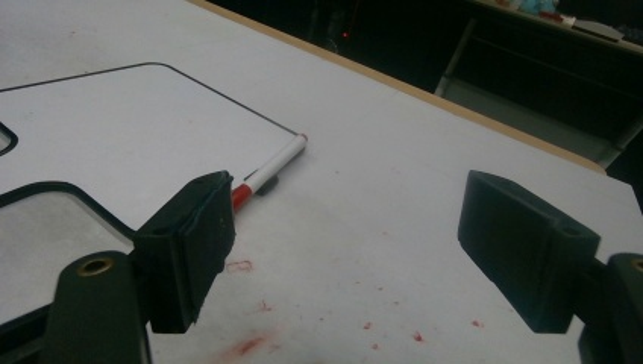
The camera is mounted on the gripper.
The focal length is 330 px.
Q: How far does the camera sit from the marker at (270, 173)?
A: 23.7 cm
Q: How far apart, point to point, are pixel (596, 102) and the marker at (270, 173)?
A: 158.0 cm
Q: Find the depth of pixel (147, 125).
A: 26.0 cm
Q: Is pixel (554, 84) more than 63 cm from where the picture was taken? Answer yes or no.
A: yes
